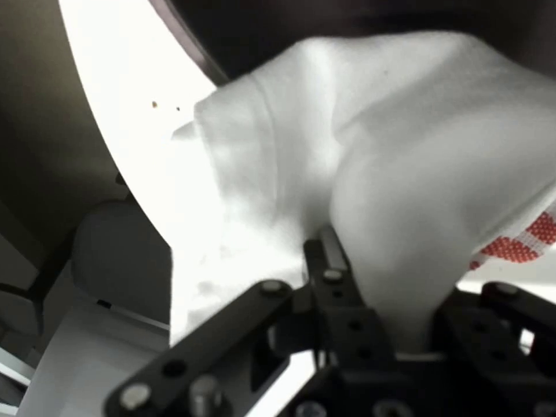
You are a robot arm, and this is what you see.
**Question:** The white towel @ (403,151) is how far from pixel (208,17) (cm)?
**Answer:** 9.4 cm

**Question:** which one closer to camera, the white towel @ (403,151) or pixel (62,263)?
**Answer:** the white towel @ (403,151)

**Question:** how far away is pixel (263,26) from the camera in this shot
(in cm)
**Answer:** 18.3 cm

